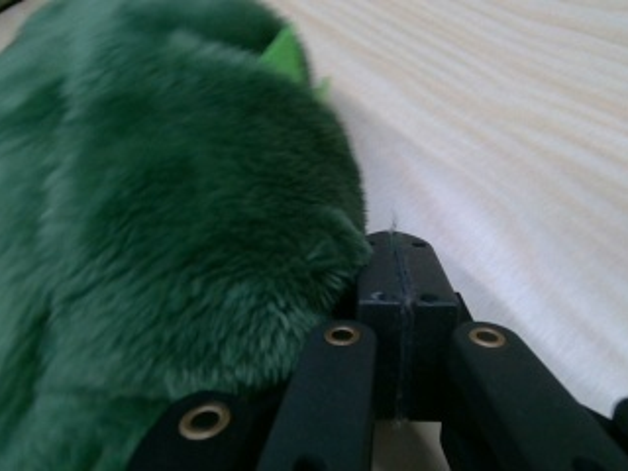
Between the surface at (536, 265) and the surface at (575, 61), the distance is 8 cm.
Between the surface at (493, 193) and the surface at (122, 218), the distance is 10 cm.
Between the surface at (424, 393) and the surface at (617, 260), the distance is 7 cm.
From the viewpoint of this photo, the surface at (617, 260) is 11 cm away.
Comparing the surface at (122, 218) and the surface at (493, 193), the smaller distance from the camera belongs to the surface at (122, 218).
Behind the surface at (424, 393), at a greater camera distance, sits the surface at (536, 265), by 4 cm.
From the viewpoint of this photo, the surface at (607, 69) is 14 cm away.
The surface at (575, 61) has a depth from the camera of 14 cm.
